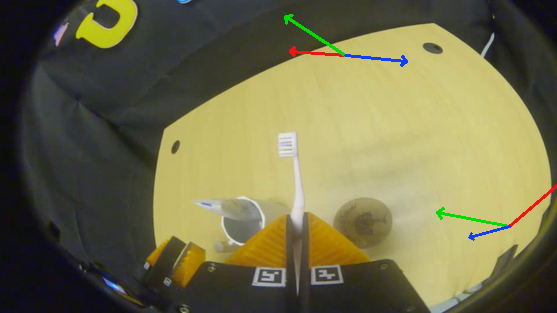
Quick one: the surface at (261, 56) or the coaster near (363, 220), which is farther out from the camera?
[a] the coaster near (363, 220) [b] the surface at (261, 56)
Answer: [b]
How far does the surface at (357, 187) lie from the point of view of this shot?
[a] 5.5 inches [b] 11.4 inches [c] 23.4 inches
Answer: [b]
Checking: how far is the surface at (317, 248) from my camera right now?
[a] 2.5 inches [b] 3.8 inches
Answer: [b]
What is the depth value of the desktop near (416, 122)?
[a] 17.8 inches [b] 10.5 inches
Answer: [b]
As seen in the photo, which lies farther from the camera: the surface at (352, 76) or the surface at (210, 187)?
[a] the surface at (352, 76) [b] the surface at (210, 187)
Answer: [b]
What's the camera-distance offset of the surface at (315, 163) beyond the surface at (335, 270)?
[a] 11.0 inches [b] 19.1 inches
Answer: [a]
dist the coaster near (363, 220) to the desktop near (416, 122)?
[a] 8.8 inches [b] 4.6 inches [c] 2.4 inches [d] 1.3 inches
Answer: [a]
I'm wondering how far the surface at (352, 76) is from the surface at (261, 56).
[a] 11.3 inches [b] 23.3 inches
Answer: [a]
